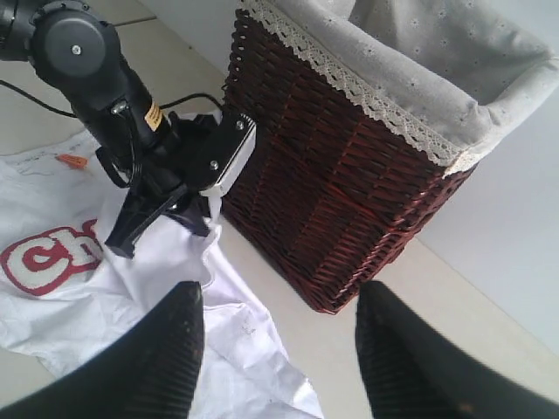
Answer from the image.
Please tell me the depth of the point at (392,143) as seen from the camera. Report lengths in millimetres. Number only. 389
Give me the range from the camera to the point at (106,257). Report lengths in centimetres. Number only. 53.1
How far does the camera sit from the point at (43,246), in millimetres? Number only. 539
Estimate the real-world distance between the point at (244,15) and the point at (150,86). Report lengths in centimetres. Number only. 39.9
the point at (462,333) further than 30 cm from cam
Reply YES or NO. YES.
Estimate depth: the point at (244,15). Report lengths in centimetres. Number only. 45.7
